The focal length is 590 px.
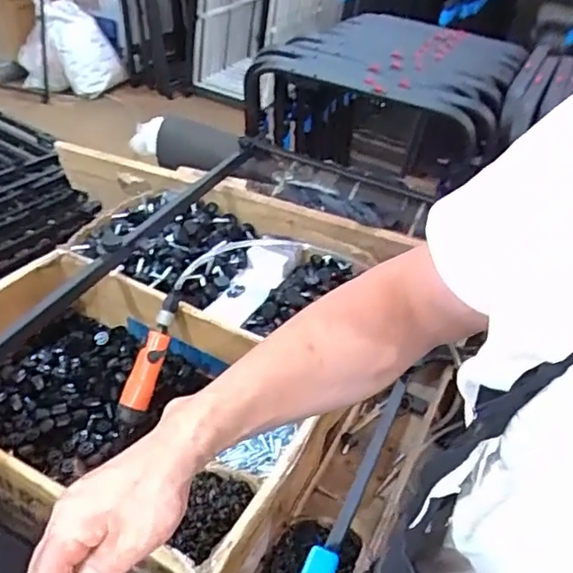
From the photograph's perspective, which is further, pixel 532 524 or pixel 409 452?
pixel 409 452

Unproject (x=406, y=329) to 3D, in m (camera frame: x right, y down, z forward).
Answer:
(0.100, 0.035, 0.491)

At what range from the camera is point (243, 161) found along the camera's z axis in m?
1.22

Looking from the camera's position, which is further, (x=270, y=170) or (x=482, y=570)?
(x=270, y=170)

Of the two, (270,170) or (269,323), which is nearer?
(269,323)

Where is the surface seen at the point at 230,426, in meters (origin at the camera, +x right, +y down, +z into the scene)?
(-0.042, 0.106, 0.449)

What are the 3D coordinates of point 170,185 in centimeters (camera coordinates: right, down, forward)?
(-23.7, -20.6, 120.6)

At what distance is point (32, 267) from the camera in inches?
36.16

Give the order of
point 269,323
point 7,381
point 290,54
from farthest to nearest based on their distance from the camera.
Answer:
point 290,54 → point 269,323 → point 7,381

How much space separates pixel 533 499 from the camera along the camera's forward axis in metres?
0.33

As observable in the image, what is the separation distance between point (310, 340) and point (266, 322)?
1.704 ft

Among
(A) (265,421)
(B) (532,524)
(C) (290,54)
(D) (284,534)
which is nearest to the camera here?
(B) (532,524)

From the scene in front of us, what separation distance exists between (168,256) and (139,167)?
299mm

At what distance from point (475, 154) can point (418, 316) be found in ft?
2.52

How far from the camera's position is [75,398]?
898mm

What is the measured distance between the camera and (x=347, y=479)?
943 mm

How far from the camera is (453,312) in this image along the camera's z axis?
0.48 meters

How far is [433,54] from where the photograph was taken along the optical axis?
4.209ft

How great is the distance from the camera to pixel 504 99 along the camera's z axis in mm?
1171

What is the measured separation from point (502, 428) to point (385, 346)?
0.547 feet

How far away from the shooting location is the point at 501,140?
3.844ft

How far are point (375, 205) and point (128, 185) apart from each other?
0.51 meters

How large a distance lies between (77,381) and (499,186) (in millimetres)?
717
